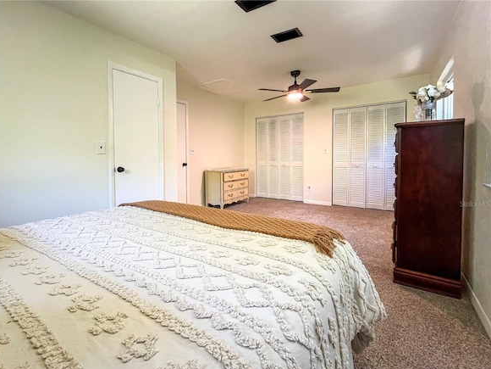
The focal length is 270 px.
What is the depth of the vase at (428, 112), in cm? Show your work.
Edge pixels: (428, 101), (428, 120)
Actual size ~ 17.2 cm
Size in pixels = 120 - 101 = 19 px
Distance = focal length * actual size / size in pixels = 270 * 17.2 / 19 = 244.4 cm
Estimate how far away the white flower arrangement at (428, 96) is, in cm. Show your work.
Edge pixels: (413, 98), (452, 88)
Actual size ~ 34.9 cm
Size in pixels = sqrt((452 - 413)**2 + (98 - 88)**2) = 40 px
Distance = focal length * actual size / size in pixels = 270 * 34.9 / 40 = 235.6 cm
